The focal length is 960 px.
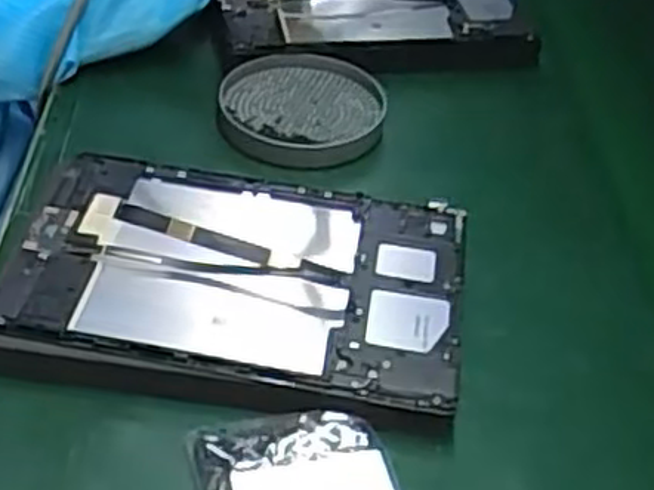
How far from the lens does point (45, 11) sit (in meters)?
0.668

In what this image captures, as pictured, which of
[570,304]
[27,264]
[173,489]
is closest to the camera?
[173,489]

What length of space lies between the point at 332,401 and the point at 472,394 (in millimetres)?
83

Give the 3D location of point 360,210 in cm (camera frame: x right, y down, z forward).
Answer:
(1.9, -2.0, 57.3)

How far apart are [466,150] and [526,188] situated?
49 mm

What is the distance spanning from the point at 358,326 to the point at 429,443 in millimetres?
68

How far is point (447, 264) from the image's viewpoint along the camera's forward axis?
550 millimetres

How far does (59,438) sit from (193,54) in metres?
0.386

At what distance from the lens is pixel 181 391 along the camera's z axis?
1.584 feet

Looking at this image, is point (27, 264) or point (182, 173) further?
point (182, 173)

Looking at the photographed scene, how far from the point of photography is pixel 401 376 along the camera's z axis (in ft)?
1.575

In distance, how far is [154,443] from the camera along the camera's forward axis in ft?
1.537

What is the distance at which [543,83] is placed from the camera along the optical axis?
74.6cm

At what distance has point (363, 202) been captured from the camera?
57.6 cm

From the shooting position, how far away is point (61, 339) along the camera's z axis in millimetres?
480

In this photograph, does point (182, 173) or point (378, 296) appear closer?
point (378, 296)

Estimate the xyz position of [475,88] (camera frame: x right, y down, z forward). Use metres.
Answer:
(0.111, -0.119, 0.737)

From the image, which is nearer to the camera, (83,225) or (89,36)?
(83,225)

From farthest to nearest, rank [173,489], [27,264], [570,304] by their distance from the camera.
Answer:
[570,304] → [27,264] → [173,489]

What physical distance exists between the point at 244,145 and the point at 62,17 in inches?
6.57

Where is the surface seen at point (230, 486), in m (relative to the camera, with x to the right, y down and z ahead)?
(-0.044, 0.109, 0.437)

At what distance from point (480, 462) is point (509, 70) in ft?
1.186

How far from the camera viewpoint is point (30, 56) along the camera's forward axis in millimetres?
675
